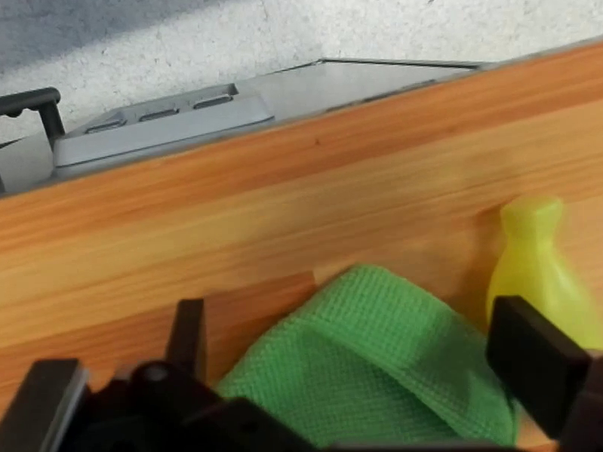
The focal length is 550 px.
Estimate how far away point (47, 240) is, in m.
0.165
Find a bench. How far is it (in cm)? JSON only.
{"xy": [114, 243], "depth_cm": 16.6}
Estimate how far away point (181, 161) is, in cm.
15.9
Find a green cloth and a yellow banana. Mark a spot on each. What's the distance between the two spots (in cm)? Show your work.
Green cloth: at (349, 379), depth ≈ 16.1 cm
Yellow banana: at (546, 280), depth ≈ 14.6 cm
Gap across the image ≈ 5.7 cm
Depth gap = 16.1 − 14.6 = 1.5 cm
Total distance = √(gap across the image² + depth gap²) = √(5.7² + 1.5²) = 5.9 cm
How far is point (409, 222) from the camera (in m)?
0.166
